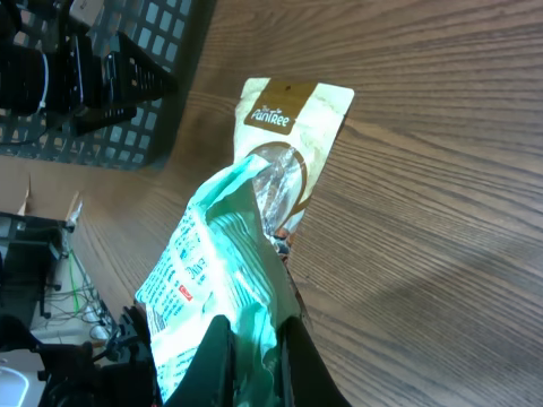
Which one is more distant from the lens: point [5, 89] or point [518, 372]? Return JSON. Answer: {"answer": "point [5, 89]"}
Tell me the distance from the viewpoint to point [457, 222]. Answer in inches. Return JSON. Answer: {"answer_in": 10.7}
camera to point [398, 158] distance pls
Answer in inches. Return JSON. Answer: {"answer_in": 12.4}
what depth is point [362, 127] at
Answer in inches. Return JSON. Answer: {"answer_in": 13.6}
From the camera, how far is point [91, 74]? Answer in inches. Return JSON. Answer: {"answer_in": 12.8}
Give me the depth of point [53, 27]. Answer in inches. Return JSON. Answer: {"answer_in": 13.4}
